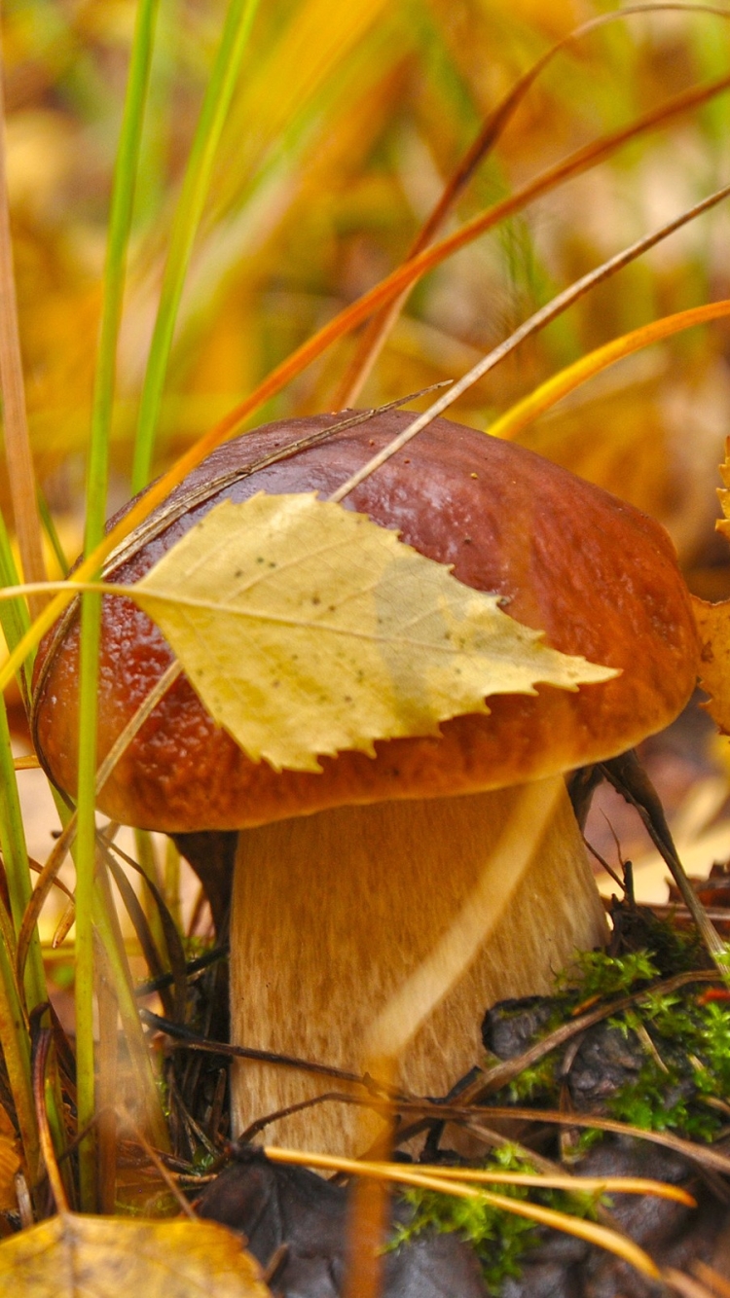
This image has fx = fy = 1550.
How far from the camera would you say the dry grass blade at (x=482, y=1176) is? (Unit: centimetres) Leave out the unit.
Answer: 18.0
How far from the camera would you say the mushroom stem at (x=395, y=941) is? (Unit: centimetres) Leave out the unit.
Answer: 20.9
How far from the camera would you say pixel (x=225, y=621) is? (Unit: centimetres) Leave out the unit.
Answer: 16.4
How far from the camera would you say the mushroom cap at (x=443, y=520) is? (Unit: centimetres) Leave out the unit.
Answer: 19.1
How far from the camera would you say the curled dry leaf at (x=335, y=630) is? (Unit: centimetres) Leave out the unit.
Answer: 16.4
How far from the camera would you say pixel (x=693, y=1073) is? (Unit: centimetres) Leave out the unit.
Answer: 19.4
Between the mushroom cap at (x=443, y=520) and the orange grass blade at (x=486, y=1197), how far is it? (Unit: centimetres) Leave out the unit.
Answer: 8.0
